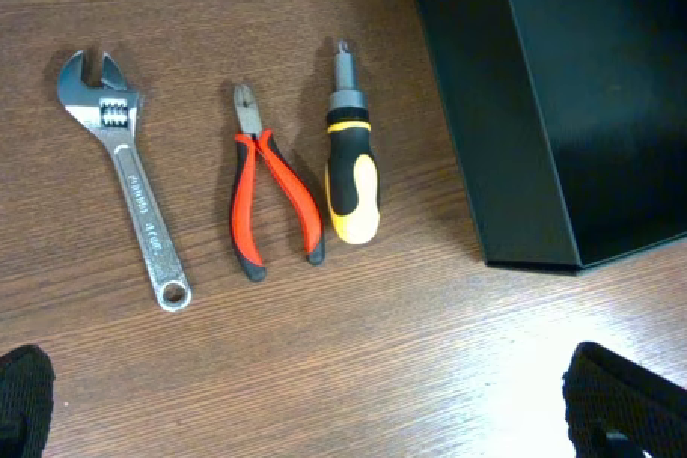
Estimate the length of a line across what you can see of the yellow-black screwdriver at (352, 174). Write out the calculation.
True size ≈ 10.9 cm
Edge pixels: (352, 59), (352, 243)
Size in the image = 243 - 59 = 184 px
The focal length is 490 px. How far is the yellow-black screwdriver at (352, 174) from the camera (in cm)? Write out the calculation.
Depth = focal length × true size / size in the image = 490 × 10.9 / 184 = 29.0 cm
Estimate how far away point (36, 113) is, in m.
0.27
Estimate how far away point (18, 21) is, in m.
0.27
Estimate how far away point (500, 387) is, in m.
0.31
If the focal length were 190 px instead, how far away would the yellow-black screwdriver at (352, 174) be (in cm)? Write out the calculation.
Depth = focal length × true size / size in the image = 190 × 10.9 / 184 = 11.3 cm
